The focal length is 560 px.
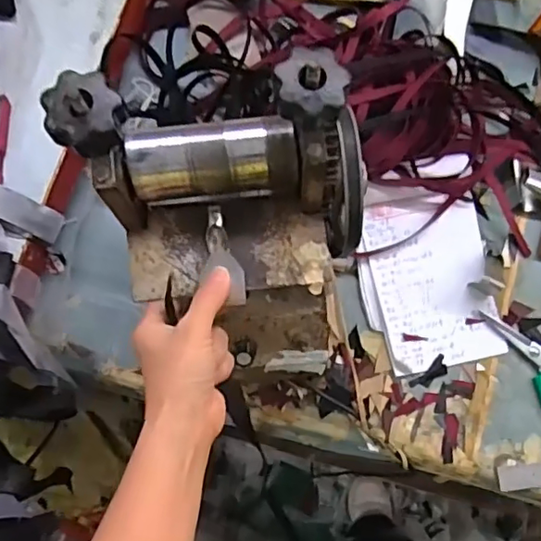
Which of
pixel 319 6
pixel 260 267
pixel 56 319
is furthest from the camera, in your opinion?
pixel 319 6

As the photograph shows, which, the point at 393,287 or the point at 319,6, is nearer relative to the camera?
the point at 393,287

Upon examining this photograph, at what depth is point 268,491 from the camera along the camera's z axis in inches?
48.65

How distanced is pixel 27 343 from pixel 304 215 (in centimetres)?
31.6

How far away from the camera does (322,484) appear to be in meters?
1.22

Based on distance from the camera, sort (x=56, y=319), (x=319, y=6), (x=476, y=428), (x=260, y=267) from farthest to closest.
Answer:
(x=319, y=6), (x=56, y=319), (x=476, y=428), (x=260, y=267)

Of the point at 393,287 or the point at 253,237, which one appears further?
the point at 393,287

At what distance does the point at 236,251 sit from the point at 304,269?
53 mm

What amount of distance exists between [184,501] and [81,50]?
0.52m

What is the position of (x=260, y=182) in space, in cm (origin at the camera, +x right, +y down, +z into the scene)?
(-0.5, -5.7, 42.8)

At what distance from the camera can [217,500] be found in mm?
1220

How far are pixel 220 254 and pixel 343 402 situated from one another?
243mm

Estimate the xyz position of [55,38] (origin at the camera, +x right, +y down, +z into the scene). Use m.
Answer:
(-0.222, -0.231, 0.690)

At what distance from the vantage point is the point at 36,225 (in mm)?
613

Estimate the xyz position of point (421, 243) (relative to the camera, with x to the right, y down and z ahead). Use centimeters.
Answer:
(17.3, -2.6, 64.7)

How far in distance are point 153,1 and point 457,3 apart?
0.36 metres

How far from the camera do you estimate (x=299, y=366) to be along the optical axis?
20.74 inches

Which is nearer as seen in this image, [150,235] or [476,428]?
[150,235]

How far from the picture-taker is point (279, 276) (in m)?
0.43

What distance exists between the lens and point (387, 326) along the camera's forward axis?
616 mm

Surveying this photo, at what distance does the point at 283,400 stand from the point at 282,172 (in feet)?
0.88

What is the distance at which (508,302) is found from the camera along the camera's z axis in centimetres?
62.8

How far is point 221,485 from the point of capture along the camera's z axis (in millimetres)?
1234
